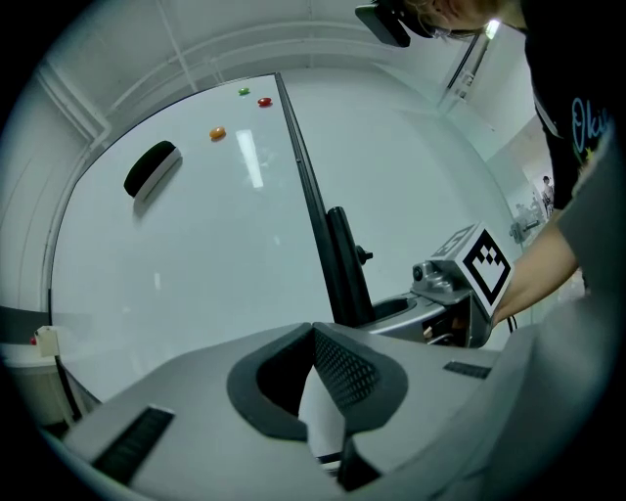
Depth estimate for the surface at (258, 210), please.
A: 276 mm B: 1023 mm C: 531 mm
C
Camera distance of the whiteboard at pixel (215, 245)?
A: 226 mm B: 1072 mm C: 492 mm
C
How far into the scene is the surface at (229, 302), counting from the camera?
A: 647 mm B: 440 mm
B
How far are the whiteboard at pixel (215, 245) and the surface at (393, 224) from each other?
A: 694 mm B: 1437 mm
A
Give the depth of the surface at (277, 266) relative to the camera.
A: 1042 mm B: 483 mm
B
